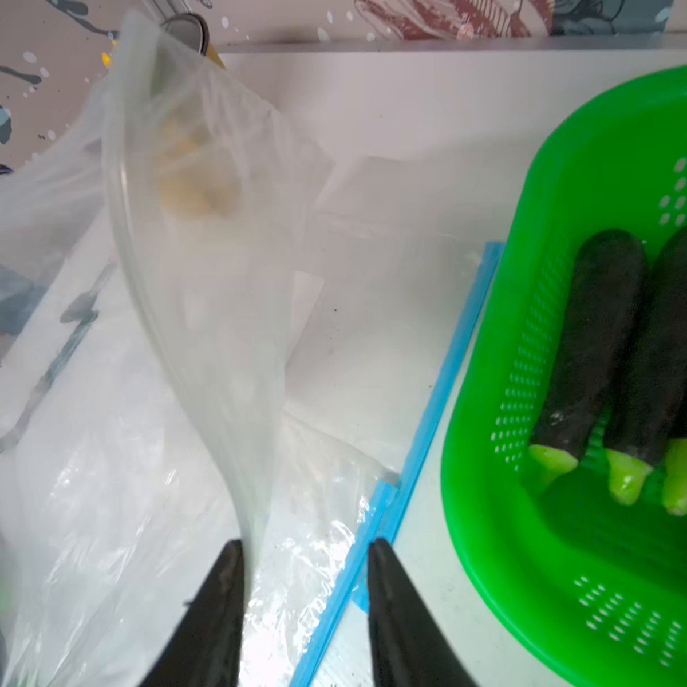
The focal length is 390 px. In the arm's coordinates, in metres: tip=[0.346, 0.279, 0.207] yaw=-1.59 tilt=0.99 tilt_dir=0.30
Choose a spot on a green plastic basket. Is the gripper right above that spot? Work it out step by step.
Green plastic basket: at (491, 369)
Going straight down, the gripper lands at: (435, 550)
Error right in the picture ≈ 0.052 m
Error up in the picture ≈ 0.076 m
Picture right, in the arm's axes = (cos(yaw), sin(yaw)) = (cos(-1.59), sin(-1.59)) = (-0.019, -1.000)
Picture up, in the arm's axes = (-sin(yaw), cos(yaw)) = (1.000, -0.019)
Move = error right × picture right + error up × picture up = 0.052 × (-0.019, -1.000) + 0.076 × (1.000, -0.019) = (0.075, -0.053) m
Goal = tip + move = (0.346, 0.279) + (0.075, -0.053) = (0.421, 0.226) m
Distance to move = √(0.075² + (-0.053)²) = 0.092 m
Lined up (within 0.02 m)? 0.092 ≥ 0.02, so no
